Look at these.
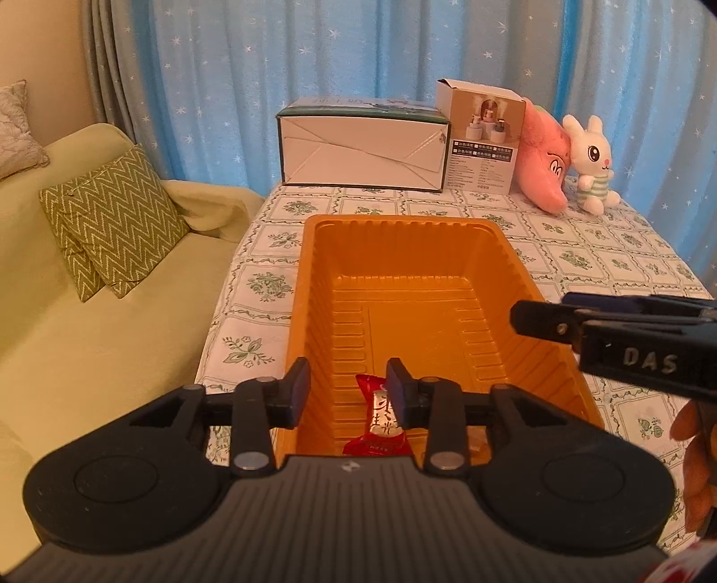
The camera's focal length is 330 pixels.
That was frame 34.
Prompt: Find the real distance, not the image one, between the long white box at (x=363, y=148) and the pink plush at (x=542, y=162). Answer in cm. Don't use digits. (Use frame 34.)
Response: thirty-three centimetres

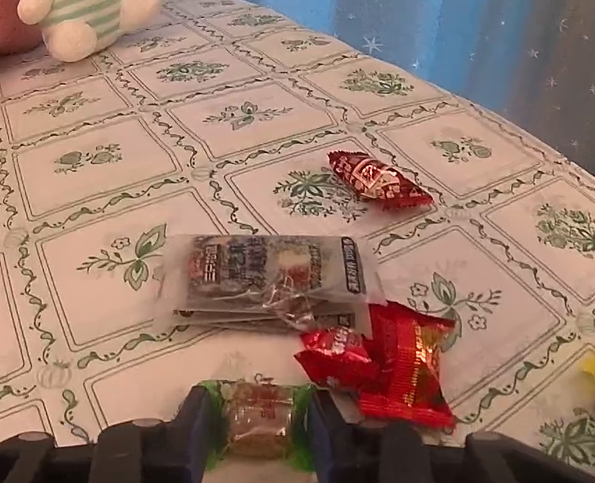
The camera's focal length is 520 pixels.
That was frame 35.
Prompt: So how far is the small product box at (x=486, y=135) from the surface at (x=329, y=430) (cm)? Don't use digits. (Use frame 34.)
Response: fifty centimetres

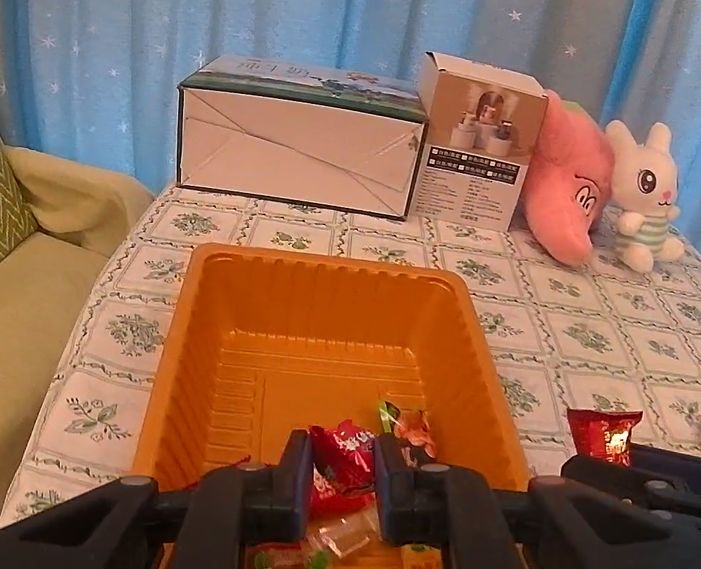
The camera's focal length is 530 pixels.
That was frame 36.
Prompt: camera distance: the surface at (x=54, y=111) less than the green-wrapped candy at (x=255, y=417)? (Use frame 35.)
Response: no

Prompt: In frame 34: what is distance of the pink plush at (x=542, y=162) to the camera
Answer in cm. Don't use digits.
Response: fifty centimetres

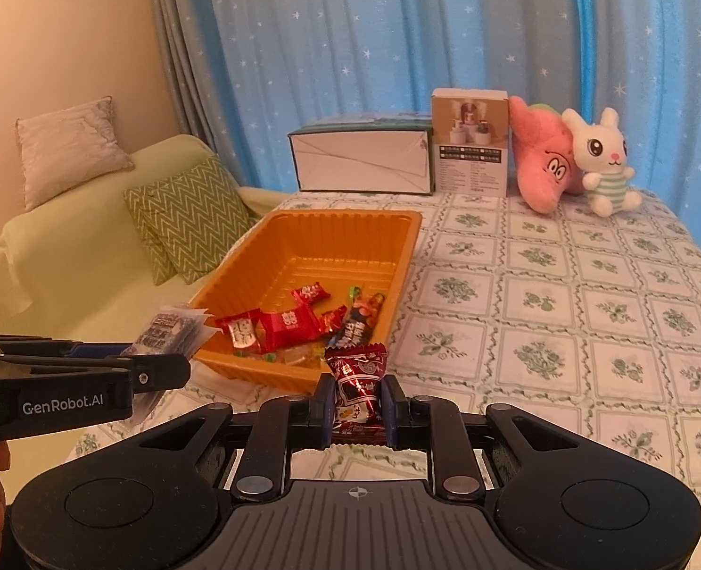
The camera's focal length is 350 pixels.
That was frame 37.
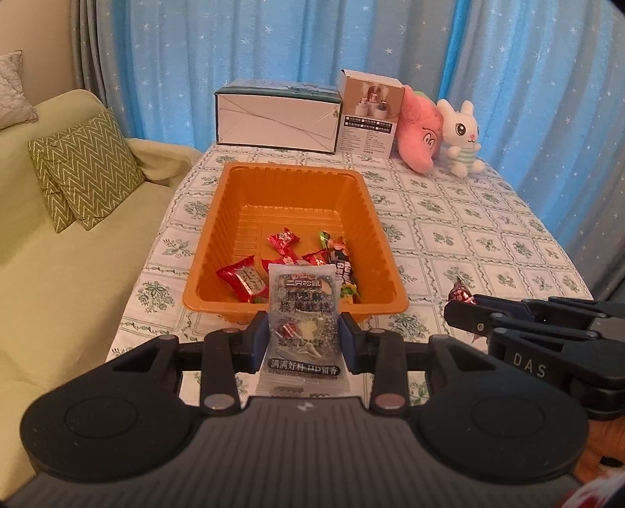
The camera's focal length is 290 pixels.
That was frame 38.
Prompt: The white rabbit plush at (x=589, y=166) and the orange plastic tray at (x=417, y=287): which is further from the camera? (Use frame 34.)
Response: the white rabbit plush

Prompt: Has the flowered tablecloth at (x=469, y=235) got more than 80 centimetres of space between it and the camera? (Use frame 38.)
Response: no

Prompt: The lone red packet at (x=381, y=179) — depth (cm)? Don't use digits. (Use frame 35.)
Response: twenty-five centimetres

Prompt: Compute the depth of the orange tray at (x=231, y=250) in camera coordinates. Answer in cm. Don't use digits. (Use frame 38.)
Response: thirty-eight centimetres

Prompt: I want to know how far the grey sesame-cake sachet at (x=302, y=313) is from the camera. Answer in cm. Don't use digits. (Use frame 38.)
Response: fifteen centimetres

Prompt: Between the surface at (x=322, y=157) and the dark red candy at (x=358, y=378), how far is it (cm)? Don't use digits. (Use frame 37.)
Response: fifty-nine centimetres

